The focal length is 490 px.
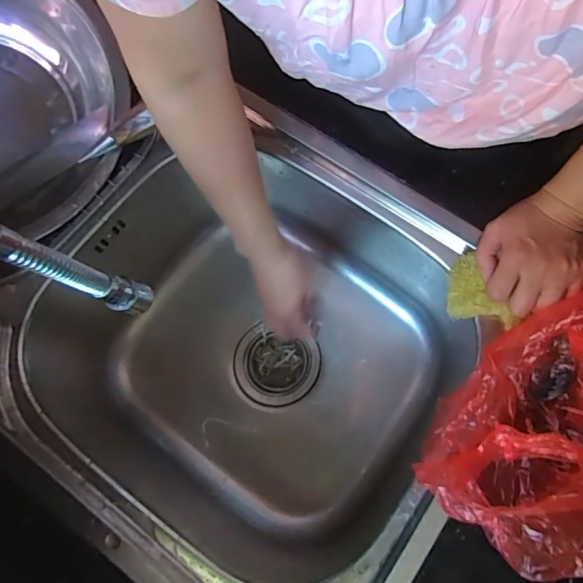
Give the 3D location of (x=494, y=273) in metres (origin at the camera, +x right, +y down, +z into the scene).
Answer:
(0.178, -0.017, 0.404)

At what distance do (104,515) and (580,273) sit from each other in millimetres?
445

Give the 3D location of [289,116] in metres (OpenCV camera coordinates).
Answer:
(0.001, -0.182, 0.497)

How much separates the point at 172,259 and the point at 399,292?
11.79 inches

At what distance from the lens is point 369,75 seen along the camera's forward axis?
32.8 centimetres

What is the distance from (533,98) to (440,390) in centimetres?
33.8

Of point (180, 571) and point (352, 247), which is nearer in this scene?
point (180, 571)

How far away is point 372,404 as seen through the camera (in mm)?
617

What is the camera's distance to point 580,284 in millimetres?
392

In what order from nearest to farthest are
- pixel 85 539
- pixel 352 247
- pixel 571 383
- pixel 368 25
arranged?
pixel 368 25 < pixel 571 383 < pixel 85 539 < pixel 352 247

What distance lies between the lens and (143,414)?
612 millimetres

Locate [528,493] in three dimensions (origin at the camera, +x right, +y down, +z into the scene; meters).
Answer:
(0.182, 0.152, 0.360)

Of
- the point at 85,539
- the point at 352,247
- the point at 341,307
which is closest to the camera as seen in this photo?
the point at 85,539

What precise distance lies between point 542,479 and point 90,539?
0.359 m

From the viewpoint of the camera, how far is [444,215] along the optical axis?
0.461 m

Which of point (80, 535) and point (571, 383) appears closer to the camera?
point (571, 383)

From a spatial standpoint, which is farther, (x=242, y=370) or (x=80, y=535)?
(x=242, y=370)

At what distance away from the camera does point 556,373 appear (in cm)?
39.3

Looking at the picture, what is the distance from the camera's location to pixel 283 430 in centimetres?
65.8

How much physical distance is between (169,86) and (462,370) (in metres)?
0.401

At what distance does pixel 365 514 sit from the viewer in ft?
1.702

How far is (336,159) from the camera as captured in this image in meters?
0.494

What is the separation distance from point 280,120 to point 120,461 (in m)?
0.411
